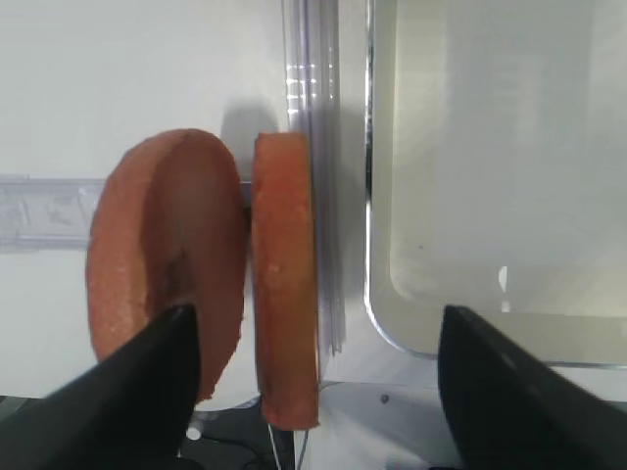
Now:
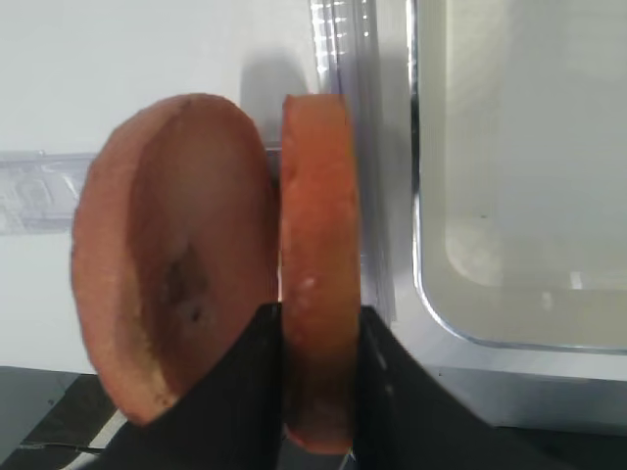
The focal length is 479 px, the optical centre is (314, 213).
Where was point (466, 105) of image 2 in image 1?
[409, 155]
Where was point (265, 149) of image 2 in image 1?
[241, 181]
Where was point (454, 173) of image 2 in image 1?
[398, 210]
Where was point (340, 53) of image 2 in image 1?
[309, 106]
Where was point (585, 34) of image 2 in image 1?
[499, 106]
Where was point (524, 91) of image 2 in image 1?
[454, 147]
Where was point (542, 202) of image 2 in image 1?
[468, 237]
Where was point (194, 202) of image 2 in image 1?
[188, 215]
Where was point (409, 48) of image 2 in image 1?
[366, 106]
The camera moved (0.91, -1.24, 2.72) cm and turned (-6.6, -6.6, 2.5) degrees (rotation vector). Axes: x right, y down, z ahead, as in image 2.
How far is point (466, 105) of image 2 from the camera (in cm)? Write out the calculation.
In image 1: (409, 155)
Lens distortion: small
Corrected for the turn = (409, 155) rotated by (6.6, 6.6, -2.5) degrees = (467, 90)
Parallax in y = 90 - 105 = -15 px
Pixels from centre = 90 - 213 = -123 px
Depth = (focal length * move down - pixels from centre * move ahead) / parallax = (479 * (-1.24) - (-123) * 2.72) / (-15) = (-593.96 - (-334.56)) / (-15) = -259.4 / (-15) = 17.3 cm
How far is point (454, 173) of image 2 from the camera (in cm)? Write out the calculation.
In image 1: (398, 210)
Lens distortion: small
Corrected for the turn = (398, 210) rotated by (6.6, 6.6, -2.5) degrees = (456, 149)
Parallax in y = 149 - 173 = -24 px
Pixels from centre = 149 - 213 = -64 px
Depth = (focal length * move down - pixels from centre * move ahead) / parallax = (479 * (-1.24) - (-64) * 2.72) / (-24) = (-593.96 - (-174.08)) / (-24) = -419.88 / (-24) = 17.5 cm
